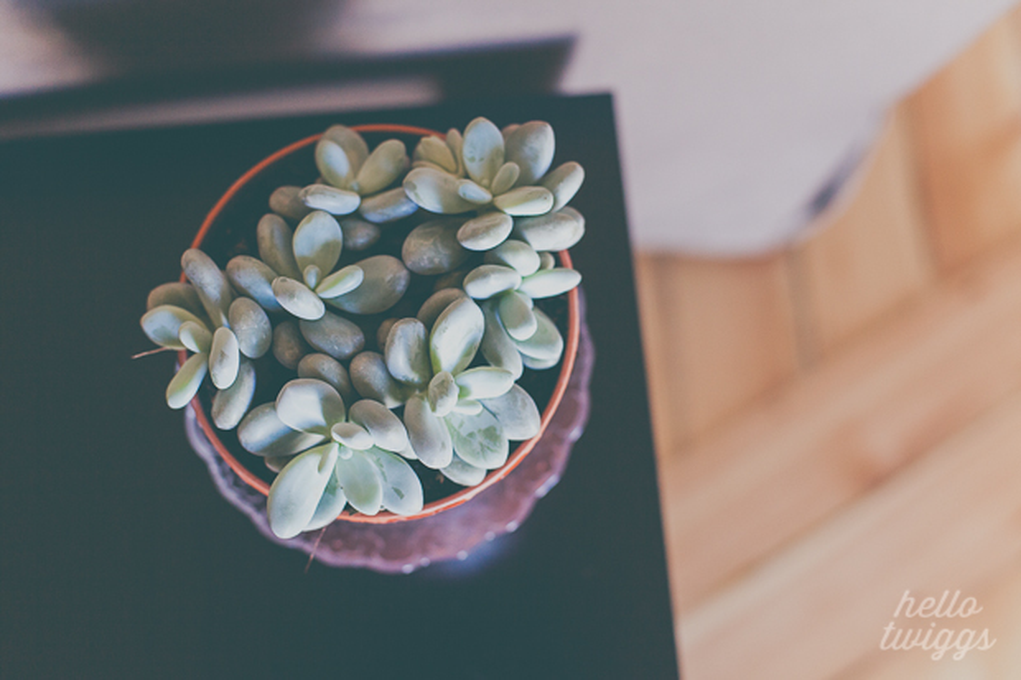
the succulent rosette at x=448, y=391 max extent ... 5 cm.
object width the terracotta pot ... 12 cm.
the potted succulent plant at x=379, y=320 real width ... 13 cm.
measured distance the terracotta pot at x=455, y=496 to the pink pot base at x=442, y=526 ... 5 cm.
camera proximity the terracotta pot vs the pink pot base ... The terracotta pot.
